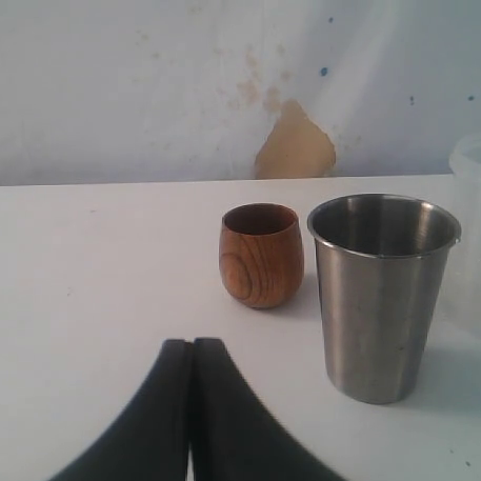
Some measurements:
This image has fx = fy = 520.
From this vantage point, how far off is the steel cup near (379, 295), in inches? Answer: Around 12.0 inches.
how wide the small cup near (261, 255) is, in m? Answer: Around 0.071 meters.
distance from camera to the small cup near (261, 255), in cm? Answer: Around 42.1 centimeters.
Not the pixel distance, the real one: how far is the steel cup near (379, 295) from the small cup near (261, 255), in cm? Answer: Around 12.9 centimeters.
